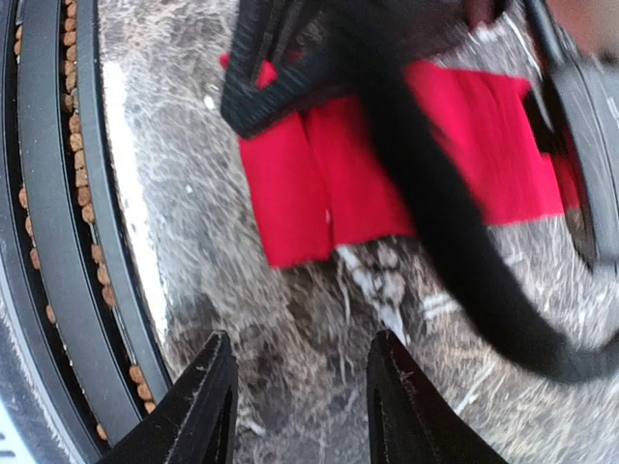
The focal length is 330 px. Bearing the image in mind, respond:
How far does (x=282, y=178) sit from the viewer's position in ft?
0.352

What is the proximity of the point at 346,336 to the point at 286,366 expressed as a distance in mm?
27

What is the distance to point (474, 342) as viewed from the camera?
0.144 m

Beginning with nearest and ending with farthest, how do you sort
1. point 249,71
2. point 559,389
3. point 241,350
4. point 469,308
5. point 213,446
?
point 213,446, point 249,71, point 241,350, point 469,308, point 559,389

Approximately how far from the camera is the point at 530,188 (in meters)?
0.140

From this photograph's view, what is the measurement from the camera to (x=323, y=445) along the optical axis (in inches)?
5.09

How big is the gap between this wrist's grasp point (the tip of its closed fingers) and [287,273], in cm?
4.6

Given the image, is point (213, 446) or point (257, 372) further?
point (257, 372)

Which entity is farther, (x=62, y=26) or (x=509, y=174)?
(x=509, y=174)

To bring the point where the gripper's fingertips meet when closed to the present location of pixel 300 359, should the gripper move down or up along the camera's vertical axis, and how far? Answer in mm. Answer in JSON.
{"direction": "down", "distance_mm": 20}

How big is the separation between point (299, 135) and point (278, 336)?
0.075 m

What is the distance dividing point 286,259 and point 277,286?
0.76 inches

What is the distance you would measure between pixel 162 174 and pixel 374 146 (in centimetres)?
8.1

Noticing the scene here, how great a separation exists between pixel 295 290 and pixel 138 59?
111mm

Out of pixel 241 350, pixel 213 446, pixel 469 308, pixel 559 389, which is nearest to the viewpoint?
pixel 213 446

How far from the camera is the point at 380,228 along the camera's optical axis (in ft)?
0.415

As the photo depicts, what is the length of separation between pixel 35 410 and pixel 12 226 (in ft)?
0.263

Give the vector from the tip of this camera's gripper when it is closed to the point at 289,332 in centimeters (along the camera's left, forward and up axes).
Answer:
(0.5, 4.4, -0.8)

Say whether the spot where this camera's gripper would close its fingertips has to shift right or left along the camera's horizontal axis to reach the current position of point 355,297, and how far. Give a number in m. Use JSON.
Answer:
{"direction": "right", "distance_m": 0.021}

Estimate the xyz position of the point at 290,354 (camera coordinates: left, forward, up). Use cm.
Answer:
(0.4, 12.5, -4.8)

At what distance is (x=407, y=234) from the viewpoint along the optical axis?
0.133m

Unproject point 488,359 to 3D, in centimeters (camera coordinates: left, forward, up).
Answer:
(-10.0, 14.7, -6.7)

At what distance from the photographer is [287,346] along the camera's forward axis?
125mm

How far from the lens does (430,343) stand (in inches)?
5.45

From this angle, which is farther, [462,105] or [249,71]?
[462,105]

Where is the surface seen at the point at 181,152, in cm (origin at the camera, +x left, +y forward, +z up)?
(4.4, 11.4, 3.0)

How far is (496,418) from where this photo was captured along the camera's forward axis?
0.152 metres
